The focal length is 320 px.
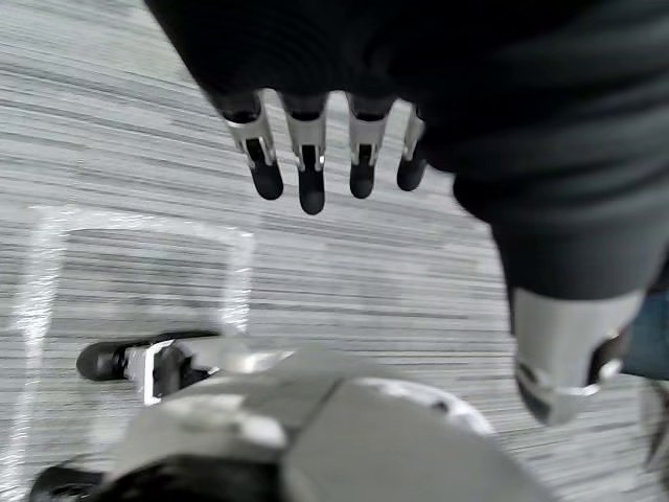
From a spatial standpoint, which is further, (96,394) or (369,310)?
(369,310)

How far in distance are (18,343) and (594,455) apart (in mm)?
1317

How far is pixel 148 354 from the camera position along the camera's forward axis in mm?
409

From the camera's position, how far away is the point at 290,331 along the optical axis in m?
0.58

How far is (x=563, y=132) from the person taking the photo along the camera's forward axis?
0.152ft

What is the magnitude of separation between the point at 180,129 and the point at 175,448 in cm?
58.3

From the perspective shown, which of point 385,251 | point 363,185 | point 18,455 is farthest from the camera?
point 385,251

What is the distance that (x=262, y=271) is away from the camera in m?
0.58

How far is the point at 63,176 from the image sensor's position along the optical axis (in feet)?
1.61

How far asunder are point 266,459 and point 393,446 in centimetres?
4.5

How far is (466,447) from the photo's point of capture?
0.12m

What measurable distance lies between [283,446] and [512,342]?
33.17 inches

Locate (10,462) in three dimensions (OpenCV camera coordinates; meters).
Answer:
(-0.464, 0.284, 0.425)

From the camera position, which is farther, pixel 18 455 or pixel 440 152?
pixel 18 455

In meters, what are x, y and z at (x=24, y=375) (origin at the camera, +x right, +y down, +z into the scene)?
(-0.457, 0.167, 0.446)

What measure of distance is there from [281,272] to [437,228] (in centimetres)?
39.8

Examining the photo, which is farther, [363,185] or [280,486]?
[363,185]

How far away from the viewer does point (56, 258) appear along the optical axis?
476 millimetres

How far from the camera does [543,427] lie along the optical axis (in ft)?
2.64

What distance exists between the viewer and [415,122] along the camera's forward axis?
131 mm

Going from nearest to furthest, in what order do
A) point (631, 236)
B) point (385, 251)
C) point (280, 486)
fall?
point (631, 236) → point (280, 486) → point (385, 251)

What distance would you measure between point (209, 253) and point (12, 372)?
313 mm

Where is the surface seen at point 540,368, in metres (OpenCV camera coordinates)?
(0.047, 0.026, 0.074)
